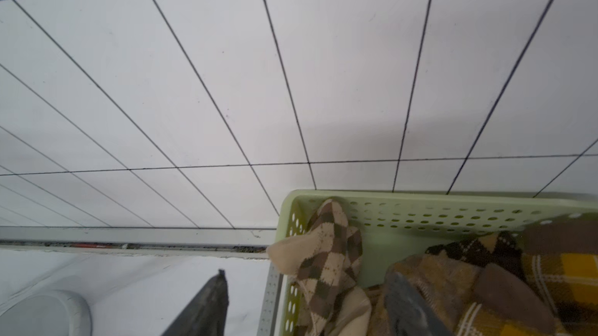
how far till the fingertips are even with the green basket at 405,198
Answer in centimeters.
14.2
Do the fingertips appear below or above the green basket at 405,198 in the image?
below
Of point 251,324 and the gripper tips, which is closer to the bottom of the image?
point 251,324
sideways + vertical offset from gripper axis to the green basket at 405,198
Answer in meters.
right by 0.098, down by 0.071
